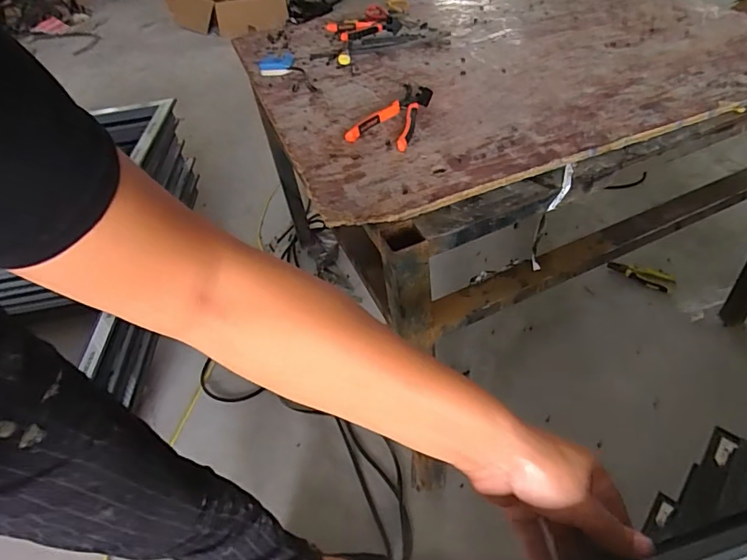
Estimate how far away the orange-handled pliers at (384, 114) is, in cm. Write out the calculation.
Edges: (351, 143), (427, 87)
Physical size across the view ≈ 15.5 cm
Size in pixels = √((427 - 351)² + (143 - 87)²) = 94 px
Focal length ≈ 470 px
Distance = focal length × physical size / size in pixels = 470 × 15.5 / 94 = 77.5 cm
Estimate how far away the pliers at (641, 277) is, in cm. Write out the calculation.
Edges: (608, 262), (674, 286)
Physical size across the view ≈ 21.5 cm
Size in pixels = √((674 - 608)² + (286 - 262)²) = 70 px
Distance = focal length × physical size / size in pixels = 470 × 21.5 / 70 = 144.4 cm
